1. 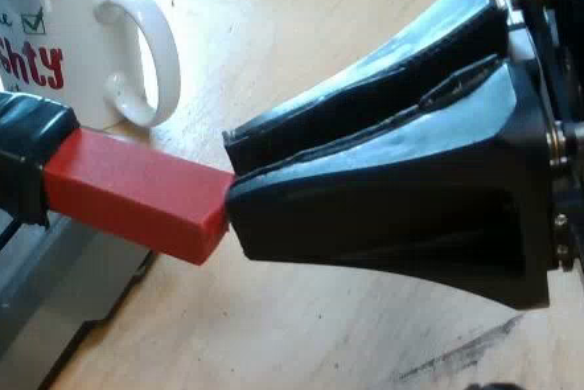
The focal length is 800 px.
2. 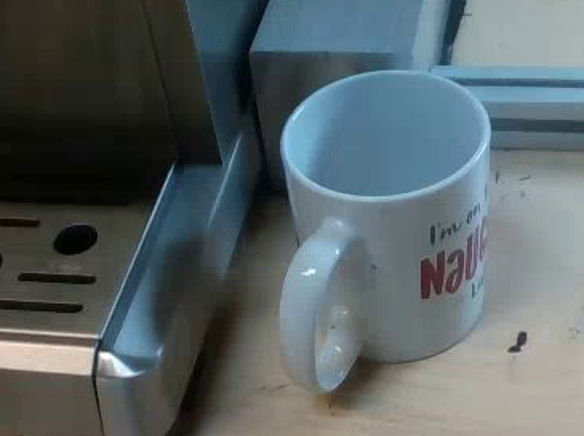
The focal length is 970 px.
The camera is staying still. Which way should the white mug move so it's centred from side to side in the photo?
Left
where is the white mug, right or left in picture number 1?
Left
